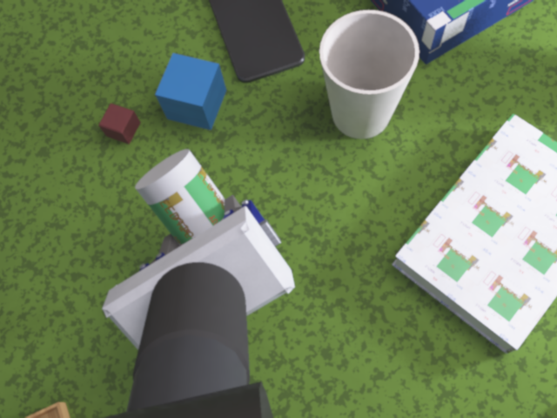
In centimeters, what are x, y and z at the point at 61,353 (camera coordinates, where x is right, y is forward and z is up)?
(-19.8, 54.7, -13.2)

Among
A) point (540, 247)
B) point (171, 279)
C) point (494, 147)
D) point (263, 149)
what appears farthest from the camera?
point (263, 149)

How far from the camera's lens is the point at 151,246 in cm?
57.6

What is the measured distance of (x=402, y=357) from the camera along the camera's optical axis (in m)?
0.525

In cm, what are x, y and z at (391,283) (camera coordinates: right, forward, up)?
(10.3, 54.8, -6.8)

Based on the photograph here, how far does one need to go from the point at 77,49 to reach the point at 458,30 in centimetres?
40.7

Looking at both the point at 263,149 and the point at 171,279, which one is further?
the point at 263,149

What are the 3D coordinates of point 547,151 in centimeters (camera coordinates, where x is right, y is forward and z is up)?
(24.8, 54.9, 5.2)

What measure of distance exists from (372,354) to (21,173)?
1.288 feet

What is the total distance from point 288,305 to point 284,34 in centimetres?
28.9

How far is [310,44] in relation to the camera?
0.642 m

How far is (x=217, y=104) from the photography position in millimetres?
612

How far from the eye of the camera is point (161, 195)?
1.439 feet

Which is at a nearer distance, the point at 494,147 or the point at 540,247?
the point at 540,247

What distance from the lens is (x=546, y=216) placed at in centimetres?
52.8

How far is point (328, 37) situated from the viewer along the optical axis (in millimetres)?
521

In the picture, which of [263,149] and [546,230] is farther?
[263,149]

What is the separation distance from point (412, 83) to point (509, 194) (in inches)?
6.21

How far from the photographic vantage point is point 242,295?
35.3cm

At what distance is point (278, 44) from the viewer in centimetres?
63.5

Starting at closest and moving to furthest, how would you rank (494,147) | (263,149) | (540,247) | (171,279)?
(171,279) < (540,247) < (494,147) < (263,149)

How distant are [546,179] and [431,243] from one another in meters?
0.122

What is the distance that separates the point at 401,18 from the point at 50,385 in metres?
0.491
